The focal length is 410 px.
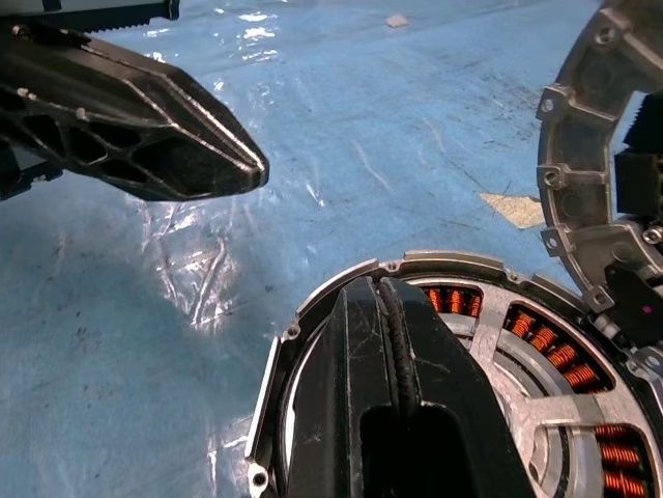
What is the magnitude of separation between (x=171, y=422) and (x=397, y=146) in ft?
0.540

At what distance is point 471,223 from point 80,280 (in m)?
0.162

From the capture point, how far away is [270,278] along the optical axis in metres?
0.159

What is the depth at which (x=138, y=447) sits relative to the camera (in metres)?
0.118

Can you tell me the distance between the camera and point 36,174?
11.2cm

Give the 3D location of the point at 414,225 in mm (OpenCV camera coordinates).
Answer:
(38, -10, 176)

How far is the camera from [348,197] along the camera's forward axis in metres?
0.189

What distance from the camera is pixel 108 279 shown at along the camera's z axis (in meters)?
0.161

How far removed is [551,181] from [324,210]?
0.331 feet

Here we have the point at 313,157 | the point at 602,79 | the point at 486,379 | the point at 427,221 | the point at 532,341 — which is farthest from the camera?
the point at 313,157

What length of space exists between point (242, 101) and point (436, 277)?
19.1 cm

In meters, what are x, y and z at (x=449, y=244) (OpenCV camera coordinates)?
(0.050, -0.002, 0.168)

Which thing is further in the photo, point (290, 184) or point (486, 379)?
point (290, 184)

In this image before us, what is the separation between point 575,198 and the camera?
9.9 centimetres

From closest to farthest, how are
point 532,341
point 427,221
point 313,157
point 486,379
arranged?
point 486,379, point 532,341, point 427,221, point 313,157

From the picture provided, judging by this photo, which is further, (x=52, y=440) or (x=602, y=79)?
(x=52, y=440)

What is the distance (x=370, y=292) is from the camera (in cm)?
8.5

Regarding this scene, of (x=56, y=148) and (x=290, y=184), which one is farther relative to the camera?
(x=290, y=184)

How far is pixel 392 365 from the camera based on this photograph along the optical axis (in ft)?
0.219

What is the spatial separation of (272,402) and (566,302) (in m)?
0.081

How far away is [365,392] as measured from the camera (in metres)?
0.061

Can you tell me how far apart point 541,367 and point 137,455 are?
0.113 metres

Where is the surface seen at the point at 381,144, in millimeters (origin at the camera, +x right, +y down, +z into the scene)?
(29, -56, 218)
